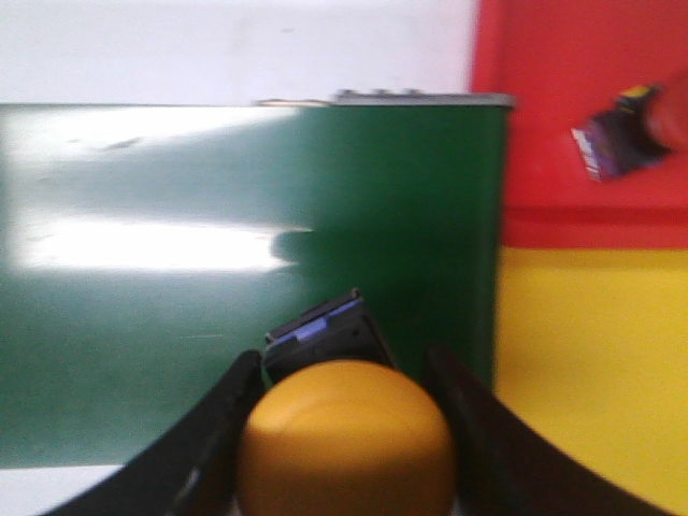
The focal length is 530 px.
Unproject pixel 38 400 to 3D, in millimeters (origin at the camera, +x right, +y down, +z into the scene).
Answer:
(-124, 64, 219)

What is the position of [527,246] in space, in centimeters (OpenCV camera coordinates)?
(9.4, 0.1, 26.8)

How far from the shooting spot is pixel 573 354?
0.295m

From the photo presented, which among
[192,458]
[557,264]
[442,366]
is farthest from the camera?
[557,264]

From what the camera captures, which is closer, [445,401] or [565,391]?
[445,401]

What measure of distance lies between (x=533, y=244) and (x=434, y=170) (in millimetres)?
78

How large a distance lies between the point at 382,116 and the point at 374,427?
163mm

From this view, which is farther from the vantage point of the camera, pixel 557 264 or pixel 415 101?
pixel 557 264

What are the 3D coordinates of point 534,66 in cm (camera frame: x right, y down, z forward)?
(10.8, -10.0, 29.6)

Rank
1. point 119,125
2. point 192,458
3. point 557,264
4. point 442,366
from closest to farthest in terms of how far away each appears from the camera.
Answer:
point 192,458
point 442,366
point 119,125
point 557,264

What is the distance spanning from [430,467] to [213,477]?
0.034m

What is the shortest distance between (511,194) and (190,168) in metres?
0.172

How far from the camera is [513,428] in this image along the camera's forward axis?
3.19 inches

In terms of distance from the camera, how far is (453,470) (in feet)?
0.280

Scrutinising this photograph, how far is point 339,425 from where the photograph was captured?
0.085 meters

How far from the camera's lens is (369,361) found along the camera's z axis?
0.118 metres

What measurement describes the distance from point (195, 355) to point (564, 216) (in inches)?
7.96

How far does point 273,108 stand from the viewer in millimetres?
223

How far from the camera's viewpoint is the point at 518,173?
0.294 metres

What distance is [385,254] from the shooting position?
8.84 inches

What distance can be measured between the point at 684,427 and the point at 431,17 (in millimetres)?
268

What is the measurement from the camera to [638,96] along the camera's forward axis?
0.870 ft

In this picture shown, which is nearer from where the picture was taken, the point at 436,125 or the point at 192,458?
the point at 192,458
